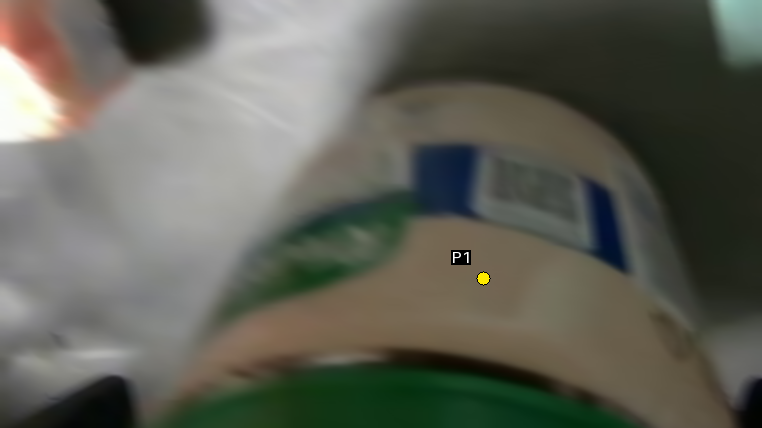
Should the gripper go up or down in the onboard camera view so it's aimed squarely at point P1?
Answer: up
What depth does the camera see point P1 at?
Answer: roughly 6 centimeters
